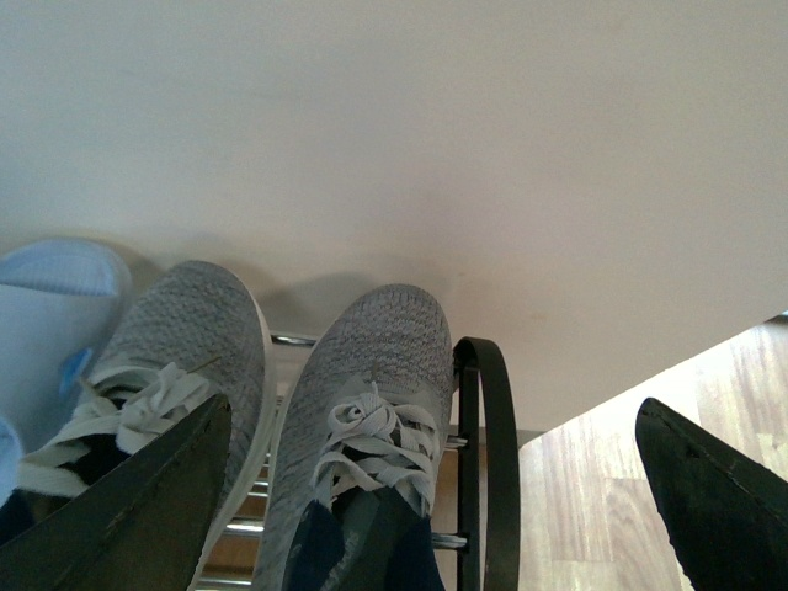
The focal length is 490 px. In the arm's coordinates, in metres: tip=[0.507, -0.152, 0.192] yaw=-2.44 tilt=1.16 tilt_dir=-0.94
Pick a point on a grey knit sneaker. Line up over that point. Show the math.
Grey knit sneaker: pixel (367, 409)
Spot straight below the gripper: (369, 520)
Gap right in the picture: about -0.001 m
Gap up in the picture: about 0.049 m
Picture right, in the arm's axes = (cos(yaw), sin(yaw)) = (cos(-2.44), sin(-2.44)) = (-0.764, -0.645)
Picture up, in the arm's axes = (-sin(yaw), cos(yaw)) = (0.645, -0.764)
Move = gap right * picture right + gap up * picture up = -0.001 * (-0.764, -0.645) + 0.049 * (0.645, -0.764) = (0.032, -0.037) m
New position = tip + move = (0.507, -0.152) + (0.032, -0.037) = (0.539, -0.189) m
Distance to move = sqrt(0.032^2 + (-0.037)^2) = 0.049 m
Already lined up (within 0.02 m)? 0.049 >= 0.02, so no
